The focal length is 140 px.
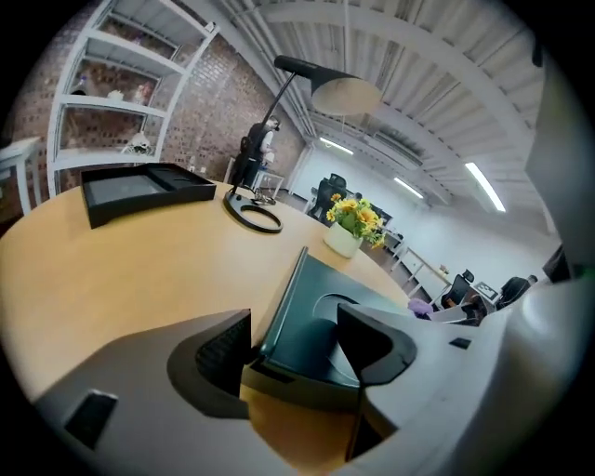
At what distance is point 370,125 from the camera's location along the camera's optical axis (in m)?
2.73

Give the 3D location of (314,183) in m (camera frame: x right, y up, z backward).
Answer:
(0.695, 2.078, -5.288)

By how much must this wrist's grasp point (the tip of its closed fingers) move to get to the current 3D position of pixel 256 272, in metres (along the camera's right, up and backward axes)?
(-0.072, -0.004, -0.103)

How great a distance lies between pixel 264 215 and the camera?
43.3 cm

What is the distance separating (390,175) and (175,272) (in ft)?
19.52

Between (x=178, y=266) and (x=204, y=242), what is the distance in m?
0.07

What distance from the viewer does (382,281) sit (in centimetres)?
41.4

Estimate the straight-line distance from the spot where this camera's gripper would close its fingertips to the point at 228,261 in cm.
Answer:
14.9

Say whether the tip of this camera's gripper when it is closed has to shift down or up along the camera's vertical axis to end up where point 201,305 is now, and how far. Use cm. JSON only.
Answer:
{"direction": "down", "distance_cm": 2.2}

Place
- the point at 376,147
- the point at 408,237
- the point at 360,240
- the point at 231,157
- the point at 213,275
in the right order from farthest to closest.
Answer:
the point at 408,237 > the point at 376,147 > the point at 231,157 > the point at 360,240 > the point at 213,275

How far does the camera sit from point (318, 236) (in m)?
0.49

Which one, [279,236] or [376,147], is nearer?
[279,236]

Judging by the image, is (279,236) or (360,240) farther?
(360,240)

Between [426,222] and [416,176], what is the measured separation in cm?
169.2

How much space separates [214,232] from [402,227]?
614.5 cm

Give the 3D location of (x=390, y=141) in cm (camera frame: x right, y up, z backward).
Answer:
(229.8, 232.4, -267.6)

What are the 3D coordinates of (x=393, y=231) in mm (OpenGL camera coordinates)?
(3730, 213, -4804)

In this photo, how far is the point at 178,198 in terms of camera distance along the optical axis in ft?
0.81

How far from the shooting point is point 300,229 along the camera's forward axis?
47.7 centimetres

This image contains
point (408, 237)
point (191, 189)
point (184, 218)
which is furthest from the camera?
point (408, 237)

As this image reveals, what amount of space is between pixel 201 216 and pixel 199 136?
2.34m

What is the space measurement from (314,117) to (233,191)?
4638 millimetres

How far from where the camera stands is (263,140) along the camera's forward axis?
1.86m

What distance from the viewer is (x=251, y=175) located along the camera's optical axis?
85.57 inches

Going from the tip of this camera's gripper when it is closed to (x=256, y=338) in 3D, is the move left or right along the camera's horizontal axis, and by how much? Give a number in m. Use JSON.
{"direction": "left", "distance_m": 0.052}

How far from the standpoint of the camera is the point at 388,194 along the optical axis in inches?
182.16

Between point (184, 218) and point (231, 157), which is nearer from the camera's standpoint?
point (184, 218)
